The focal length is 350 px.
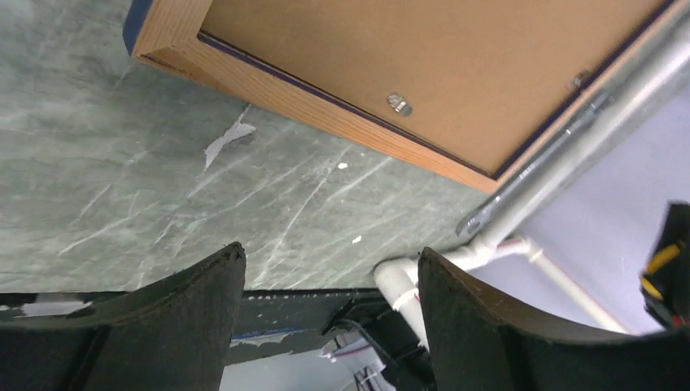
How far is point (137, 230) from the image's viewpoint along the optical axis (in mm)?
187

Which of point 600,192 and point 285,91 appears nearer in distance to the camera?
point 285,91

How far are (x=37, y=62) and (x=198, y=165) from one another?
0.075 metres

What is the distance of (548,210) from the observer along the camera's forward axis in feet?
2.140

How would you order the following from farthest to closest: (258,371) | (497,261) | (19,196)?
(497,261)
(258,371)
(19,196)

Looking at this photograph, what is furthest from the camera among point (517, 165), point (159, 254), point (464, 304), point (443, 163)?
point (517, 165)

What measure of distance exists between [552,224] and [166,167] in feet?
2.210

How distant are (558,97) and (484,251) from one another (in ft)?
0.842

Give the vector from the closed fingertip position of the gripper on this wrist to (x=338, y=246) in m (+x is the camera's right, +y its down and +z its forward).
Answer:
(0.001, 0.027, 0.175)

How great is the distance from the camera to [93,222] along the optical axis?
0.169 m

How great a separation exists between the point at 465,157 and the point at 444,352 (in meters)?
0.233

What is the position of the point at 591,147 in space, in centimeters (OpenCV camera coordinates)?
(28.4, -5.8, 39.8)

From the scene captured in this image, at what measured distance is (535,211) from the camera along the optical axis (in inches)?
26.11

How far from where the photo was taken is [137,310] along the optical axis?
0.072 m

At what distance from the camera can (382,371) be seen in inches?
17.77

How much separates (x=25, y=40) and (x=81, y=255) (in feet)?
0.368

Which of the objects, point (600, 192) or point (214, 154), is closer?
point (214, 154)

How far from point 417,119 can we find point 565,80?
0.165 m

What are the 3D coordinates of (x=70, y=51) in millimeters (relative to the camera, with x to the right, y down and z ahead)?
(-92, -49, 116)

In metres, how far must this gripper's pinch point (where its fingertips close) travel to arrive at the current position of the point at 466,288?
0.072

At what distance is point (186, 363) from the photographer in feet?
0.309

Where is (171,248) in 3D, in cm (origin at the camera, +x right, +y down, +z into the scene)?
(-10.4, 3.1, 21.1)

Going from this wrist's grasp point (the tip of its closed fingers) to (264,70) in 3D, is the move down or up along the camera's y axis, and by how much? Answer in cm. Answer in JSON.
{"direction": "up", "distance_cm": 6.9}

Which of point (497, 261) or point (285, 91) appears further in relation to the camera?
point (497, 261)

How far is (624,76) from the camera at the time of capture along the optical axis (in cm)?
38.3

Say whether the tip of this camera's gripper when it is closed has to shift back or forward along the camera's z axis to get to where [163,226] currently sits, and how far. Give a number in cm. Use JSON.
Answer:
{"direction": "forward", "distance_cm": 4.6}

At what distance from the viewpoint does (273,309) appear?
0.342 metres
